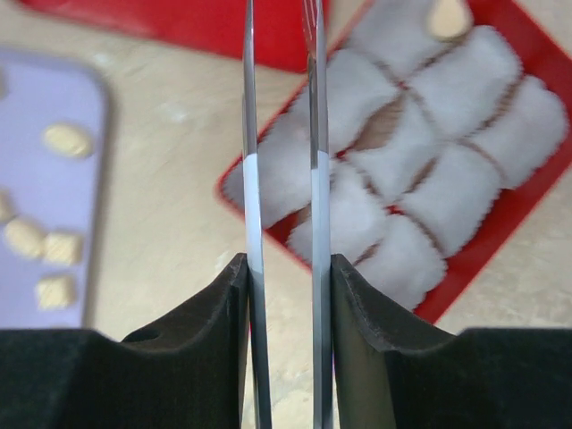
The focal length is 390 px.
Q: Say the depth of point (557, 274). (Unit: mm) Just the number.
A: 362
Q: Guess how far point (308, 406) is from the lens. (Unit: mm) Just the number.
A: 365
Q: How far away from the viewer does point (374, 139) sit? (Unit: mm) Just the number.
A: 323
